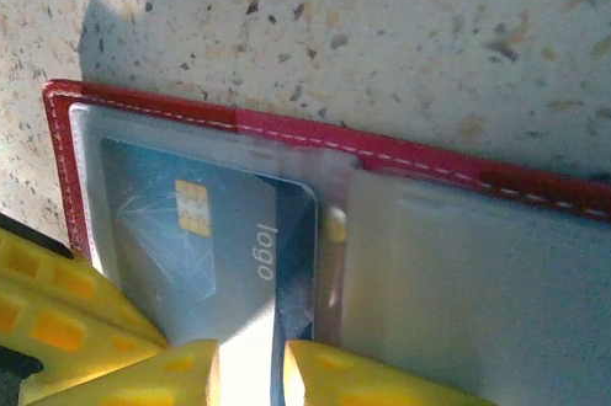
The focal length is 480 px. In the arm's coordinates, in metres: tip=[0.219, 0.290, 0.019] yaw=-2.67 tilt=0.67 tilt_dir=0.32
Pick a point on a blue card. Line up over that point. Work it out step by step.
Blue card: pixel (208, 241)
Where the gripper would land: (270, 348)
Error right in the picture ≈ -0.015 m
Error up in the picture ≈ 0.019 m
Picture right, in the arm's axes = (cos(yaw), sin(yaw)) = (cos(-2.67), sin(-2.67)) = (-0.891, -0.454)
Picture up, in the arm's axes = (-sin(yaw), cos(yaw)) = (0.454, -0.891)
Move = error right · picture right + error up · picture up = -0.015 · (-0.891, -0.454) + 0.019 · (0.454, -0.891) = (0.022, -0.010) m
New position = tip + move = (0.219, 0.290) + (0.022, -0.010) = (0.241, 0.280) m
Length of the move = √(0.022² + (-0.010)²) = 0.024 m
Lined up before moving (within 0.02 m)? 0.024 ≥ 0.02, so no
